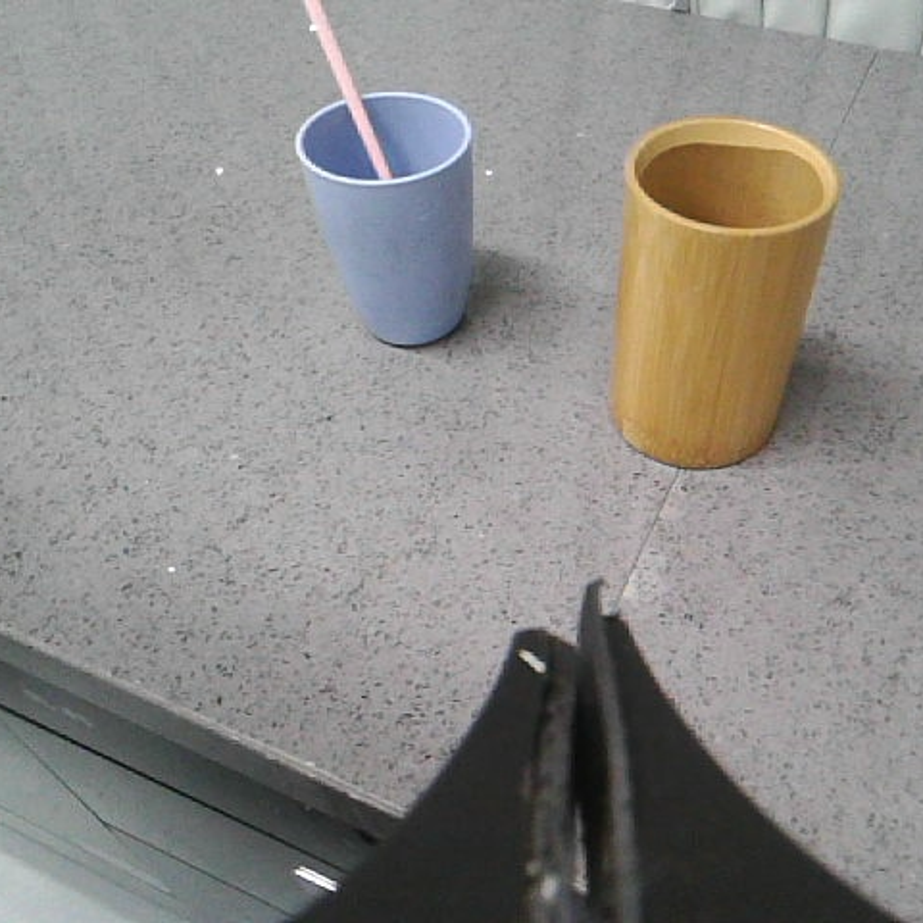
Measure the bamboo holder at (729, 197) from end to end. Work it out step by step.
True size ≈ 14.8 cm
Endpoints: (657, 458), (747, 122)
Size in the image = √((747 - 657)² + (458 - 122)²) = 348 px
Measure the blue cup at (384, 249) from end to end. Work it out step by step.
True size ≈ 11.8 cm
Endpoints: (384, 93), (384, 341)
Size in the image = 341 - 93 = 248 px
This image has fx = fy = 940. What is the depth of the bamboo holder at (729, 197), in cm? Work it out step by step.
Depth = focal length · true size / size in the image = 940 · 14.8 / 348 = 40.0 cm
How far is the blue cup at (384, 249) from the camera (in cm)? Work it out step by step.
Depth = focal length · true size / size in the image = 940 · 11.8 / 248 = 44.7 cm
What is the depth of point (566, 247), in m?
0.55
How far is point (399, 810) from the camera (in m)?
0.33
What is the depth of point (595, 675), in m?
0.10
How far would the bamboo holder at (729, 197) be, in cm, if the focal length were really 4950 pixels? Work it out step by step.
Depth = focal length · true size / size in the image = 4950 · 14.8 / 348 = 210.5 cm
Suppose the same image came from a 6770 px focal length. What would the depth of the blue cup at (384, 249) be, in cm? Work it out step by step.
Depth = focal length · true size / size in the image = 6770 · 11.8 / 248 = 322.1 cm
